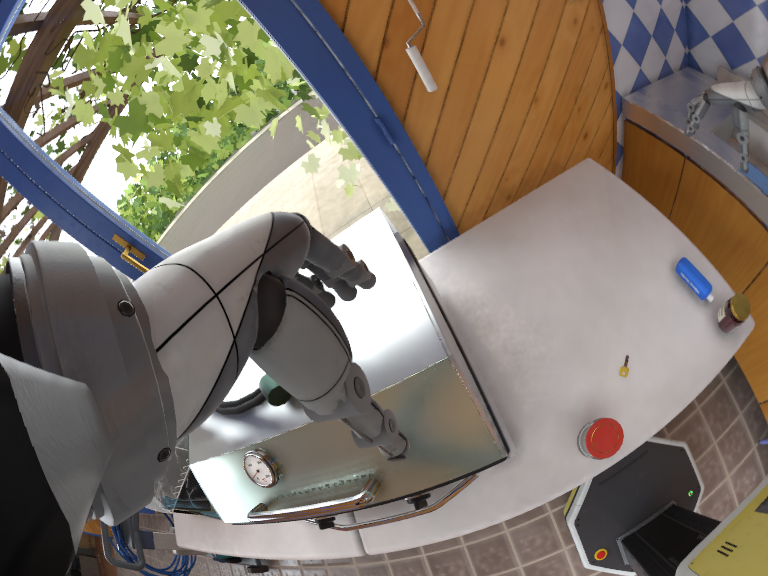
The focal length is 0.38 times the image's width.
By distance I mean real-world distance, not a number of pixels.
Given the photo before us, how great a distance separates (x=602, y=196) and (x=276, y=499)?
1108 mm

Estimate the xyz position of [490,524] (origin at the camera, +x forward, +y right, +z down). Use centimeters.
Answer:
(45.2, 22.7, 50.4)

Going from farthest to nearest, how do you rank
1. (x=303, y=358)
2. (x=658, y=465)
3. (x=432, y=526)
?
(x=658, y=465)
(x=432, y=526)
(x=303, y=358)

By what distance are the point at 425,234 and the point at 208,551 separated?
5.011 ft

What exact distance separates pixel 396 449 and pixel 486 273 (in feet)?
2.286

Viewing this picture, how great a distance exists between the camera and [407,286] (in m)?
0.434

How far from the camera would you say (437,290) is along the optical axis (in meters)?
0.760

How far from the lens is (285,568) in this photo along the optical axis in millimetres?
1174

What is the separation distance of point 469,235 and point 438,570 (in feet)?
4.873

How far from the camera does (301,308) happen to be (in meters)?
0.086

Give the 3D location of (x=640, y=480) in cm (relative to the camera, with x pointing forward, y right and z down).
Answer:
(57.0, 88.5, 66.4)

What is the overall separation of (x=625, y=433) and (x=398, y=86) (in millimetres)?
906

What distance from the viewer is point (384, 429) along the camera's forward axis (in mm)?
125

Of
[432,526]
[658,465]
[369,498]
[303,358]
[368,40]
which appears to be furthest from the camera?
[658,465]

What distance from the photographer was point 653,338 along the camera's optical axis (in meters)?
0.454

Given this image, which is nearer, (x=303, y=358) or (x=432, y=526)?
(x=303, y=358)

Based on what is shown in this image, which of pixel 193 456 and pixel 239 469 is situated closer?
pixel 239 469

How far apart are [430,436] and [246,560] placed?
209.9cm

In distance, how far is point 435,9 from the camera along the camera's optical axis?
16.91 inches

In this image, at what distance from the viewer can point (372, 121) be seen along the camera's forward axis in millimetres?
601

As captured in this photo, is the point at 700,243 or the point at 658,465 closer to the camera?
the point at 658,465

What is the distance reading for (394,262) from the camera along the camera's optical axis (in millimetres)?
471

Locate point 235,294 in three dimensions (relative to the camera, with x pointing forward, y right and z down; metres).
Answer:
(0.068, -0.038, 0.002)
